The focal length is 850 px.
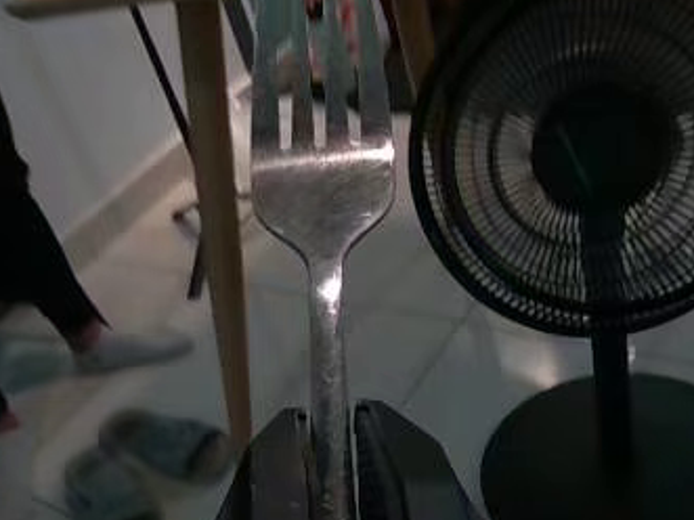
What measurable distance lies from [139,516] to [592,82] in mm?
787

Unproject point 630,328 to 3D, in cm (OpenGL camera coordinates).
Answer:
(24.4, -6.1, -78.3)

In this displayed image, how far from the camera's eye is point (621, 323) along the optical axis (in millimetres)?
781

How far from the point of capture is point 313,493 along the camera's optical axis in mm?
85

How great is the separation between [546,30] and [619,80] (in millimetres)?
72

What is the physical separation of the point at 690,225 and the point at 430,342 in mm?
579

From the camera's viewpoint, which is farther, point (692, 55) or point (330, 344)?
point (692, 55)

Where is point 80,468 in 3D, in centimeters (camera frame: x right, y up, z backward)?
(-39.6, -31.0, -121.2)

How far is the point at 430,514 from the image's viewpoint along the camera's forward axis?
0.080m

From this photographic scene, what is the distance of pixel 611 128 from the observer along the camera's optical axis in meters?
0.749

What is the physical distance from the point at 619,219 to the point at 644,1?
17.5 centimetres

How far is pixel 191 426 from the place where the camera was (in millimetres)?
1229

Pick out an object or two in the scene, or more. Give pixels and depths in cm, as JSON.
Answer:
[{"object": "fork", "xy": [319, 187], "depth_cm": 12.8}]

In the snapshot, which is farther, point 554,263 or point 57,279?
point 57,279

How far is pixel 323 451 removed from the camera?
92 millimetres

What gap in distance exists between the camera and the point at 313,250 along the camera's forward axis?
0.400 ft

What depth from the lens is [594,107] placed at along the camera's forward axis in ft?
2.462

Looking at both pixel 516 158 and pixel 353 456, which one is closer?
pixel 353 456
